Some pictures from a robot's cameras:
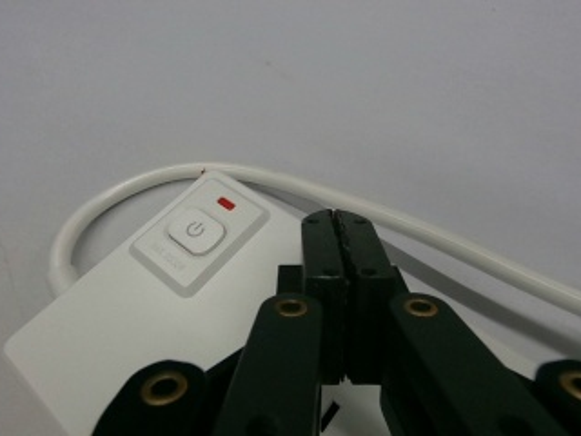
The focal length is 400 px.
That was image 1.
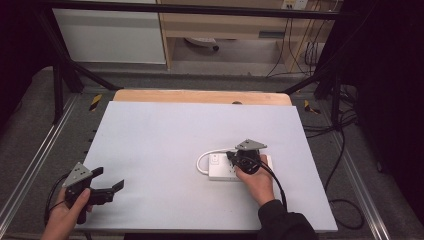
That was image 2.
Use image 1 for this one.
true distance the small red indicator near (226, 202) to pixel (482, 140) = 12.2 centimetres
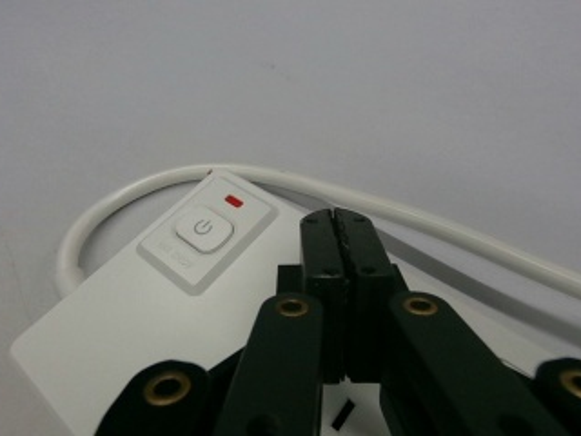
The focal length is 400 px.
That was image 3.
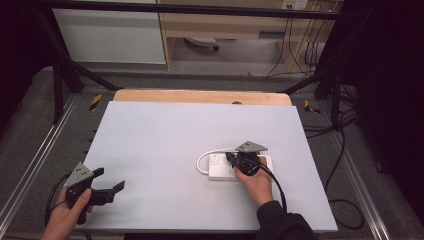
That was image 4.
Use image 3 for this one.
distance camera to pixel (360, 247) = 8.5 centimetres
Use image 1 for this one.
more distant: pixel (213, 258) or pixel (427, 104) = pixel (427, 104)
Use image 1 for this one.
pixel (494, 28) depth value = 23.4 centimetres
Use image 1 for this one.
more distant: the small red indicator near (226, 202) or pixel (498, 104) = pixel (498, 104)
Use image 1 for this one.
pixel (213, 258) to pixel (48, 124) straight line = 14.4 centimetres
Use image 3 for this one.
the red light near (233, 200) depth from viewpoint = 13.1 centimetres
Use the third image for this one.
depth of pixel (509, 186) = 15.7 centimetres
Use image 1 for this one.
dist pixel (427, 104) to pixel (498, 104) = 3.5 centimetres
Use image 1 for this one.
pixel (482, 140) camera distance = 17.8 centimetres
